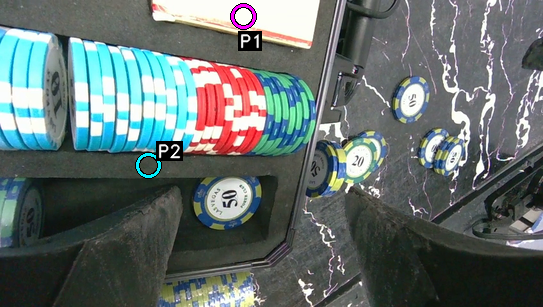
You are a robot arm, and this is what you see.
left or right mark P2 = left
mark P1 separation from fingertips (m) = 0.084
